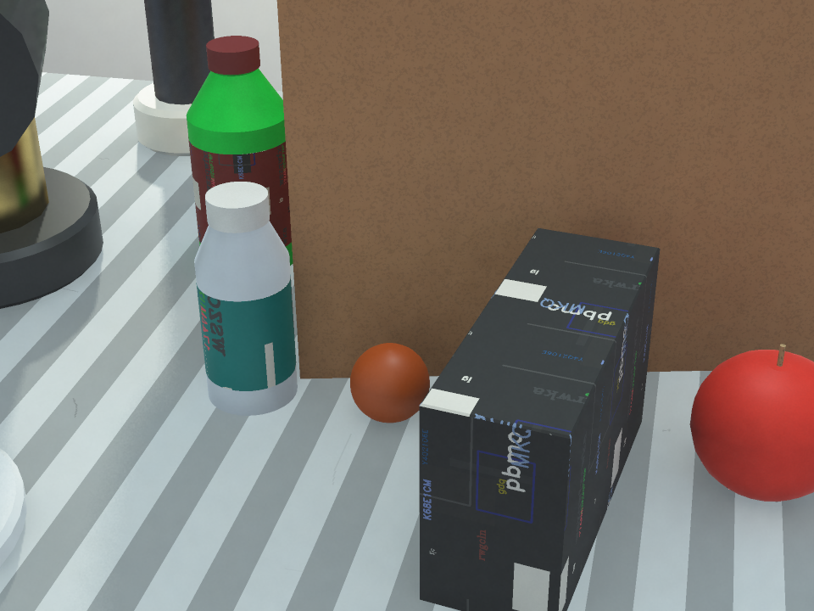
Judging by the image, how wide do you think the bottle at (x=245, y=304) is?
4.5 centimeters.
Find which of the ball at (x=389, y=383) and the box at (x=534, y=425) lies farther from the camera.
The ball.
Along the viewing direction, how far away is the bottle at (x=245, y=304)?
60.5 centimeters.
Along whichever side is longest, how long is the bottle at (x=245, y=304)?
11.8 centimeters.
